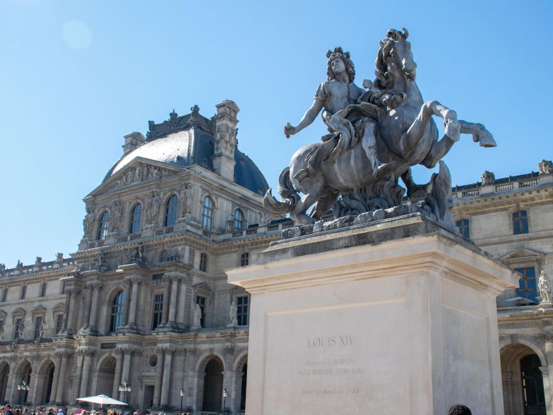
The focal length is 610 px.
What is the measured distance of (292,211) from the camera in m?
6.17

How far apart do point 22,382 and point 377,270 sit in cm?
5564

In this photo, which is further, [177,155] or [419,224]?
[177,155]

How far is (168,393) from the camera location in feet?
136

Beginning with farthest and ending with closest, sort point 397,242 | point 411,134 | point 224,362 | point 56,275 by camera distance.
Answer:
1. point 56,275
2. point 224,362
3. point 411,134
4. point 397,242

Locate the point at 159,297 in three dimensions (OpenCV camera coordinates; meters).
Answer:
(-8.60, 6.67, 44.93)

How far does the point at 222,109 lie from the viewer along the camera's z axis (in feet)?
174

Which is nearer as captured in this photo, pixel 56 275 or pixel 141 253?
pixel 141 253

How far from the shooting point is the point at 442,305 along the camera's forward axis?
4592 millimetres

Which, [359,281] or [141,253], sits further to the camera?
[141,253]

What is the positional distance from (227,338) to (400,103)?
36.3 meters

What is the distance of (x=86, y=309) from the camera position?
47509mm

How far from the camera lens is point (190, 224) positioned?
45357 mm

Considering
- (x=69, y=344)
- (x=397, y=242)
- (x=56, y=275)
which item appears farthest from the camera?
(x=56, y=275)

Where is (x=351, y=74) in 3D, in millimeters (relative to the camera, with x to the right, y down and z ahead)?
(786, -1398, 6440)

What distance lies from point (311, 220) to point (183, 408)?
37.6m

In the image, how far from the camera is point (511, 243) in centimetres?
3458

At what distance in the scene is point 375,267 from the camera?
15.7 feet

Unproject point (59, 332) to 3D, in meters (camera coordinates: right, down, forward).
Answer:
(-17.48, 10.13, 49.14)

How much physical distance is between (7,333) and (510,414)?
47.9 m

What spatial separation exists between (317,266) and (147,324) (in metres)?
41.3

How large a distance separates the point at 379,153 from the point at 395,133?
9.1 inches

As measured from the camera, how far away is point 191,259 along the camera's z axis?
45.1 metres
